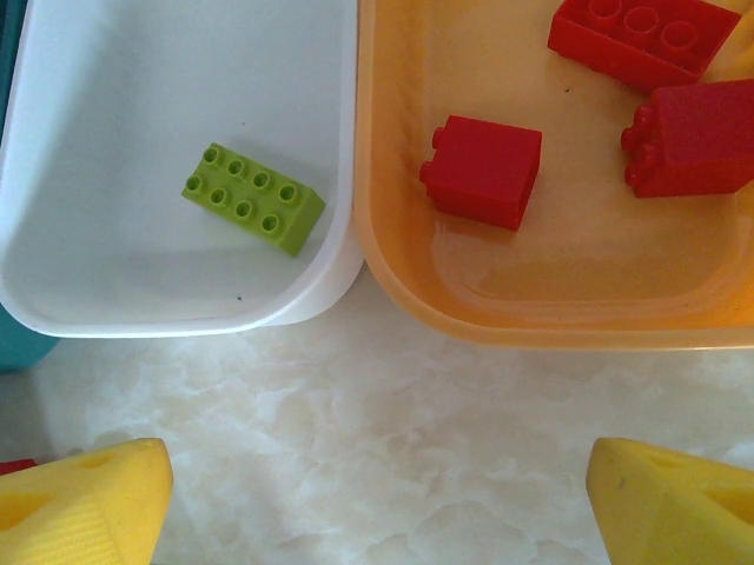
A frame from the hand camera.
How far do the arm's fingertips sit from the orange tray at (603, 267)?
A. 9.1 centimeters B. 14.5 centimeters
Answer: B.
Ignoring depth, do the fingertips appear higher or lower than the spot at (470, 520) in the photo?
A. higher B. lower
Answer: A.
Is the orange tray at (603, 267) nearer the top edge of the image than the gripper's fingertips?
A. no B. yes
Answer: B.
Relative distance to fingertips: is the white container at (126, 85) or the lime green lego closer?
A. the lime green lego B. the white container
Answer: A.
